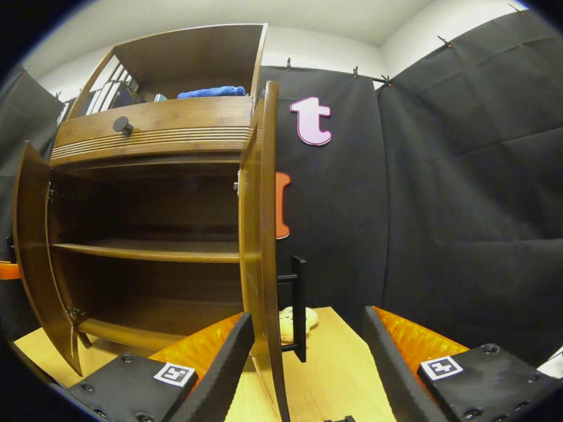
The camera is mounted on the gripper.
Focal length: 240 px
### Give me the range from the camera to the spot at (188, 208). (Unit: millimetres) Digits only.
767

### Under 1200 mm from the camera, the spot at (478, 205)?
yes

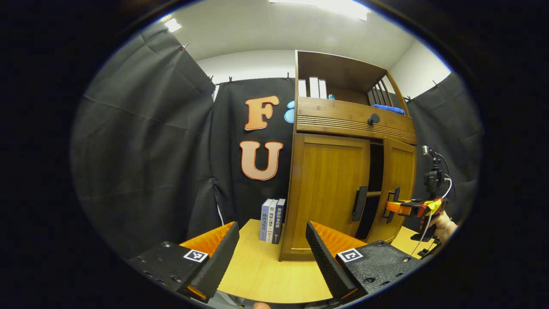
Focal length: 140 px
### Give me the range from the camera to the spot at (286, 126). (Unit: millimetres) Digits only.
1016

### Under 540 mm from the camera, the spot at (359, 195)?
yes

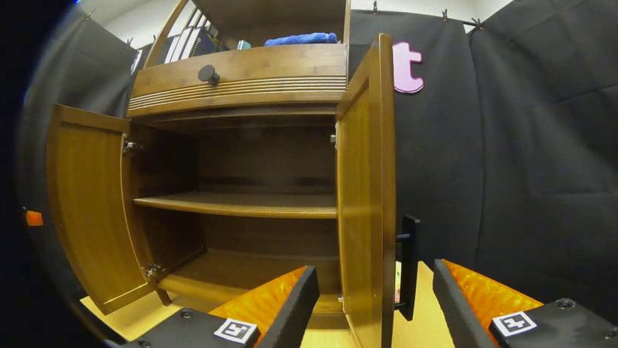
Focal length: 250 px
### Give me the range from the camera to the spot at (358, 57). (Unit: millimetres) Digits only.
955

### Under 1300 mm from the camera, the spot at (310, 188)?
yes

